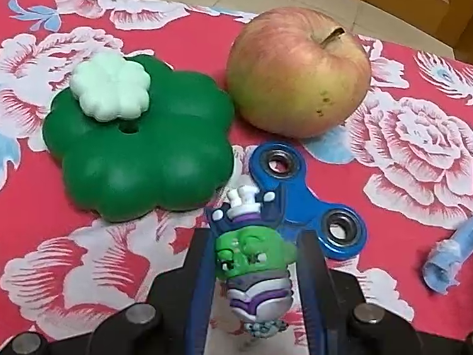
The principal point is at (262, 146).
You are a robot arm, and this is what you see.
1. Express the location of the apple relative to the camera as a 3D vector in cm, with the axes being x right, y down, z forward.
[1.7, -3.1, 17.3]
